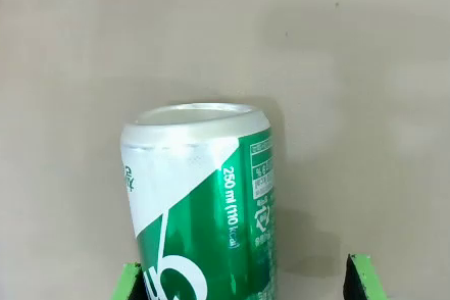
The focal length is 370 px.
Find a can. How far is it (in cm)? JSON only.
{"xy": [197, 159], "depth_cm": 10.0}
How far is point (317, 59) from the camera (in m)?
0.126
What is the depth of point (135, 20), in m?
0.140
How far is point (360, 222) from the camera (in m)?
0.135
